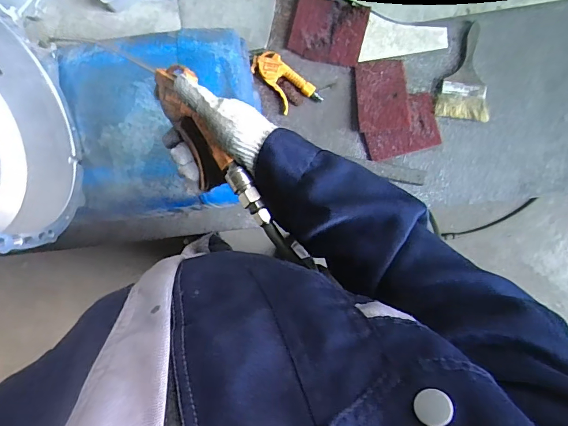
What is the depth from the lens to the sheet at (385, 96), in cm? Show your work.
Edge pixels: (382, 59), (382, 132)
Physical size across the view ≈ 15.1 cm
Size in the image = 132 - 59 = 73 px
Focal length ≈ 400 px
Depth = focal length * physical size / size in the image = 400 * 15.1 / 73 = 82.7 cm
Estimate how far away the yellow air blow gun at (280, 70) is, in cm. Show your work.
Edge pixels: (252, 54), (322, 100)
Physical size across the view ≈ 17.6 cm
Size in the image = sqrt((322 - 252)^2 + (100 - 54)^2) = 84 px
Depth = focal length * physical size / size in the image = 400 * 17.6 / 84 = 83.8 cm
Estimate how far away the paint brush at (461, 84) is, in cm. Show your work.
Edge pixels: (475, 21), (475, 121)
Physical size across the view ≈ 21.1 cm
Size in the image = 121 - 21 = 100 px
Depth = focal length * physical size / size in the image = 400 * 21.1 / 100 = 84.4 cm
